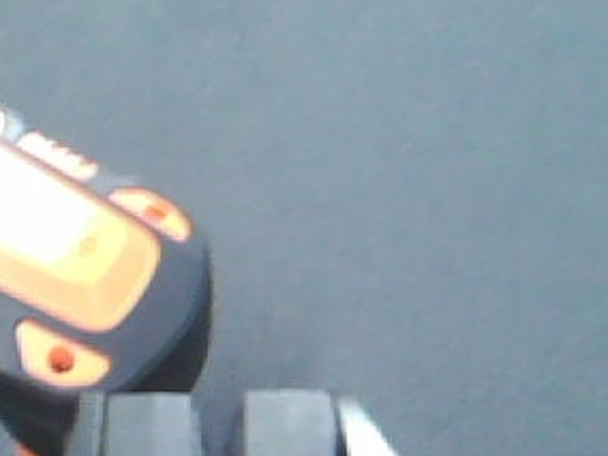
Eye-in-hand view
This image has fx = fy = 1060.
Measured from the camera, the farther of the spot at x=93, y=240 and the spot at x=108, y=18 is the spot at x=108, y=18.
The range from the camera to the spot at x=22, y=43 is 22.6 inches.
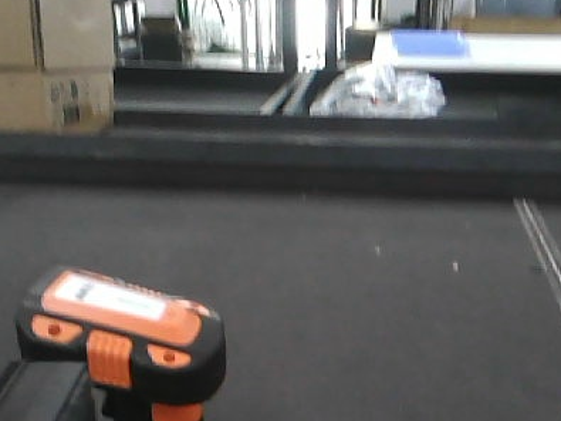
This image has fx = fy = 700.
Measured from the camera, the farther of the spot at x=436, y=54 and the spot at x=399, y=90 is the spot at x=436, y=54.
The range from the camera to the spot at x=402, y=84 is 62.8 inches.
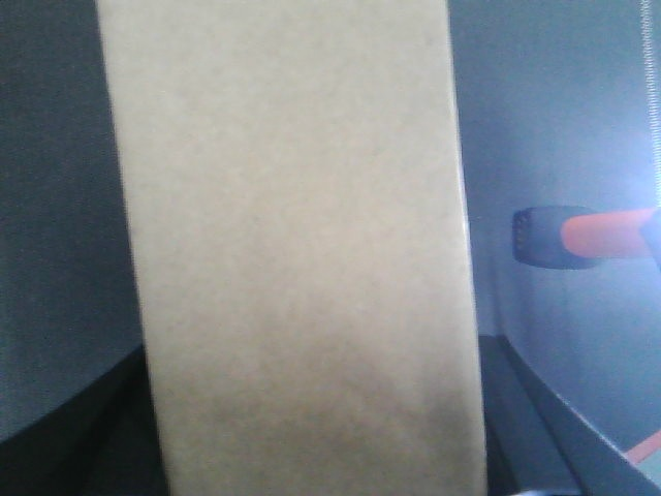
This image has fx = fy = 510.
Measured from the camera, the farther of the spot at x=530, y=434 and the spot at x=509, y=81 is the spot at x=509, y=81.
The range from the camera to the package at x=301, y=238 is 2.9 inches.
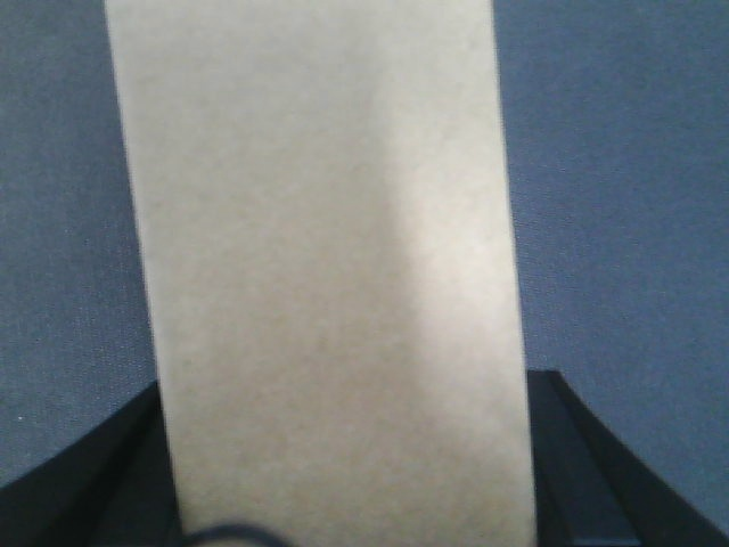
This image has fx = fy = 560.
Measured from the camera, the farther of the box at x=325, y=285 and the spot at x=567, y=267 is the spot at x=567, y=267.
The range from the camera to the spot at x=429, y=242 is 2.9 inches.
